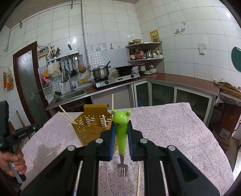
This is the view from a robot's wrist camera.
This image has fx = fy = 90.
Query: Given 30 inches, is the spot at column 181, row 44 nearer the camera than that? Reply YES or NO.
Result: NO.
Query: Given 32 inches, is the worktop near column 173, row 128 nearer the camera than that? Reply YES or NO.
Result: YES.
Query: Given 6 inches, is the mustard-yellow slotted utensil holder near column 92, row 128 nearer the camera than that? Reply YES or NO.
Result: NO.
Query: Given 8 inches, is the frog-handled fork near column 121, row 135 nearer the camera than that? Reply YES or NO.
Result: YES.
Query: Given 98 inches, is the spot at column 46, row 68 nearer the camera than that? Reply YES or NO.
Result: YES.
